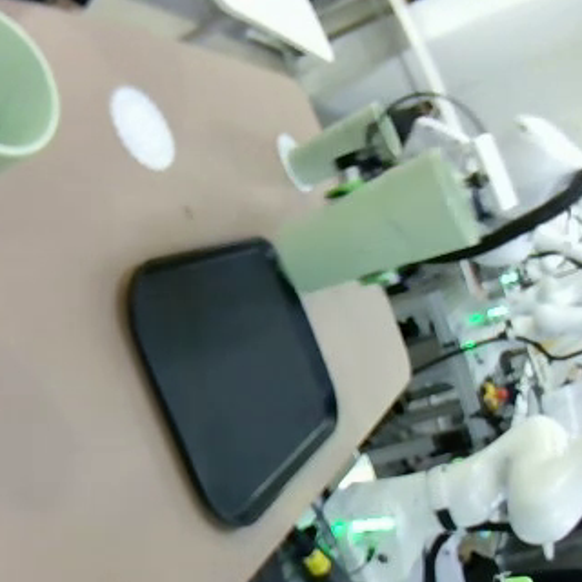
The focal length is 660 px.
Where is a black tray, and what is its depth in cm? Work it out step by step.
Pixel: (222, 333)
Endpoints: (188, 253), (285, 485)
Size in pixels = sqrt((285 - 188)**2 + (485 - 253)**2) = 251 px
Actual size ~ 26.1 cm
Distance from the camera = focal length * actual size / size in pixels = 660 * 26.1 / 251 = 68.6 cm
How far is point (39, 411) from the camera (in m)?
0.449
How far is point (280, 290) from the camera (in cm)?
83.1
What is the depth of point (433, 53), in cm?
364.9
